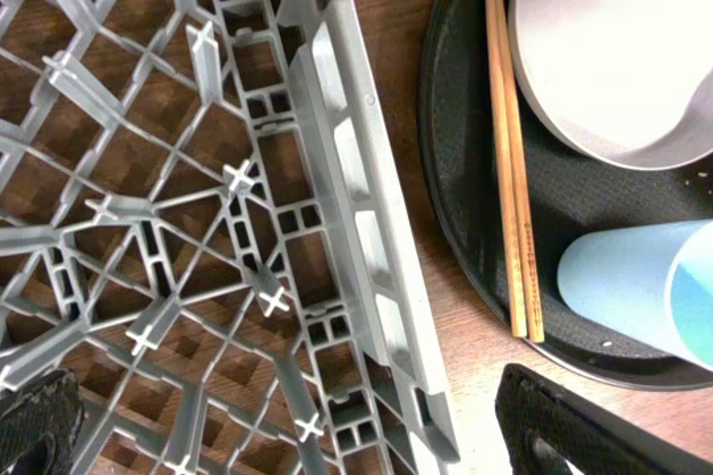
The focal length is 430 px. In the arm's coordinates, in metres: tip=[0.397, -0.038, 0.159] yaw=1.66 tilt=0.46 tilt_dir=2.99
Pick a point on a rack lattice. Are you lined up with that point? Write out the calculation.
Rack lattice: at (134, 238)
Going straight down, the gripper lands at: (262, 300)
Error right in the image ≈ -0.072 m
Error up in the image ≈ 0.033 m
Image right, in the arm's axes = (cos(yaw), sin(yaw)) = (cos(1.66), sin(1.66)) = (-0.089, 0.996)
Image up, in the arm's axes = (-sin(yaw), cos(yaw)) = (-0.996, -0.089)
Move = error right × image right + error up × image up = -0.072 × (-0.089, 0.996) + 0.033 × (-0.996, -0.089) = (-0.026, -0.075) m
New position = tip + move = (0.397, -0.038) + (-0.026, -0.075) = (0.371, -0.113) m
Length of the move = √((-0.026)² + (-0.075)²) = 0.079 m
Lined up (within 0.02 m)? 0.079 ≥ 0.02, so no
